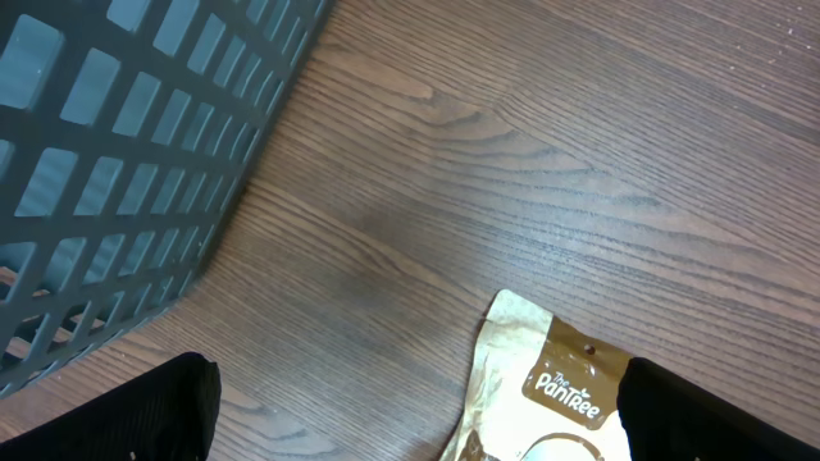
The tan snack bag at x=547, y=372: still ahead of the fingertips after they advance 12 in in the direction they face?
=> no
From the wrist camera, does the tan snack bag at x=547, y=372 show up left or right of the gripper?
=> The tan snack bag at x=547, y=372? right.
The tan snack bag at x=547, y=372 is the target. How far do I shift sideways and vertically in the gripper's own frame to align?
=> The gripper should go 3.8 in to the right and 5.7 in down.
